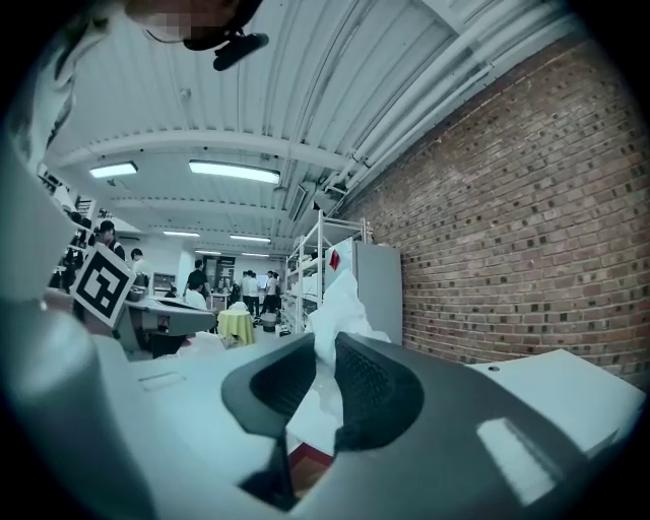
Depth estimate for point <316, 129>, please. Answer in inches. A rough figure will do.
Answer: It's roughly 59 in from the lens.
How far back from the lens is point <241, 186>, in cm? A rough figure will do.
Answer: 250 cm from the camera.
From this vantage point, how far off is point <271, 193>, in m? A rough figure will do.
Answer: The camera is 2.82 m from point <271, 193>.
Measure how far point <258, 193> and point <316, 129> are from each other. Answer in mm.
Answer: ~1806 mm
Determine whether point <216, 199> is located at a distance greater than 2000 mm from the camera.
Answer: Yep.
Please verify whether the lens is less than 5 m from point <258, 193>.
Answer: Yep.
